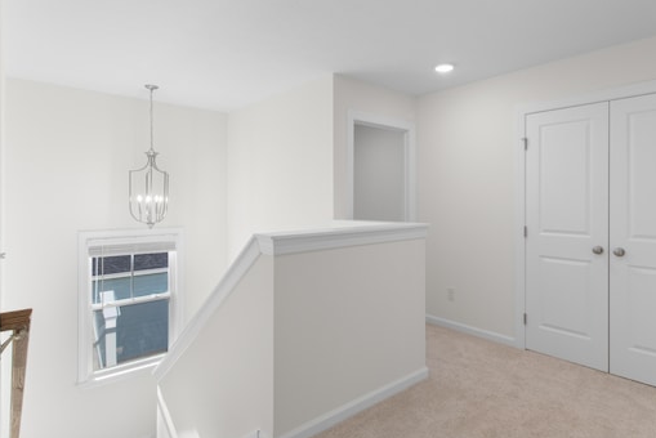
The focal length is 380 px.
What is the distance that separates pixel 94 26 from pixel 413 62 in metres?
2.25

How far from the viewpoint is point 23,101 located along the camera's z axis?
363 centimetres

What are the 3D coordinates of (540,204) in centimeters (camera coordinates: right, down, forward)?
(176, -13, 304)

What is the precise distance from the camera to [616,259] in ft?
8.78

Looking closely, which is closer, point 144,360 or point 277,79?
point 277,79

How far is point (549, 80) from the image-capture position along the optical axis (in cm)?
295

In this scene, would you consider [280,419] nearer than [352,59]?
Yes

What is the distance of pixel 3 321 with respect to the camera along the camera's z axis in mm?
1354

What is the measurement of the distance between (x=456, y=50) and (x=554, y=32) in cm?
64

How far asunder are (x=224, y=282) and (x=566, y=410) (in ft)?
7.11

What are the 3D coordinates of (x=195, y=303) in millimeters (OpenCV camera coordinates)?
(-1618, 1029, 4725)

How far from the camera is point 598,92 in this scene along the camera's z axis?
269 centimetres

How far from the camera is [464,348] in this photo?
3.21m

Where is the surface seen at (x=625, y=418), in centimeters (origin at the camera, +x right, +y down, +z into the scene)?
(174, 116, 216)

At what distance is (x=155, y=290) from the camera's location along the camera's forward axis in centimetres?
462

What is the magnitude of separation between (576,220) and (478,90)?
143 cm

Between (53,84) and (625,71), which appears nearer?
(625,71)

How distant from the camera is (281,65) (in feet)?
10.3

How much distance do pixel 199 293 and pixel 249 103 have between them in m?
2.39

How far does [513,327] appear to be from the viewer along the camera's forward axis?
3.24 meters

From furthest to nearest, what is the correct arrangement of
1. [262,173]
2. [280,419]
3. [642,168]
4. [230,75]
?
1. [262,173]
2. [230,75]
3. [642,168]
4. [280,419]

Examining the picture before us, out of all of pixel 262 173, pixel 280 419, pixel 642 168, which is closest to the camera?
pixel 280 419

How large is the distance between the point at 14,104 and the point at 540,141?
15.4 feet
